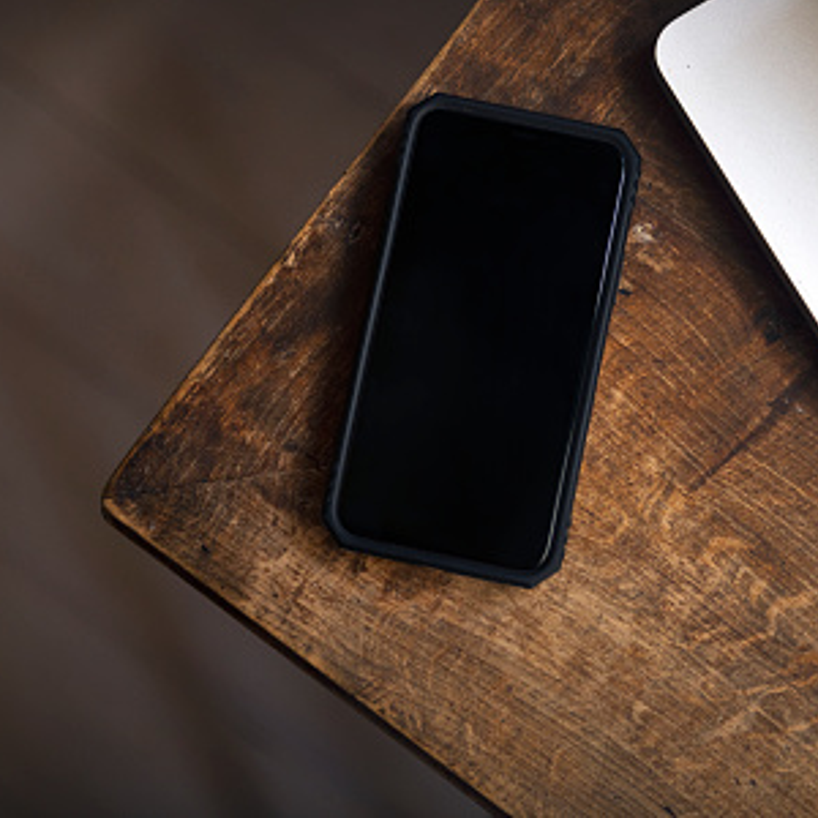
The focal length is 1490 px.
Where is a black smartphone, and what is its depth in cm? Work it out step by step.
Location: (483, 342)
Edge pixels: (434, 565), (533, 113)
Apparent size = sqrt((533 - 434)^2 + (565 - 113)^2) = 463 px
Real size: about 15.4 cm
Distance from the camera = focal length * real size / apparent size = 1490 * 15.4 / 463 = 49.6 cm
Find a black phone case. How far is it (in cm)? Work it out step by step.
Location: (587, 366)
Edge pixels: (445, 568), (543, 115)
Apparent size = sqrt((543 - 445)^2 + (568 - 115)^2) = 463 px
Real size: about 15.5 cm
Distance from the camera = focal length * real size / apparent size = 1490 * 15.5 / 463 = 49.9 cm
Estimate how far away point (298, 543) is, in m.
0.507
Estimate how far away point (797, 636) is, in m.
0.511
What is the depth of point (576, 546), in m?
0.510
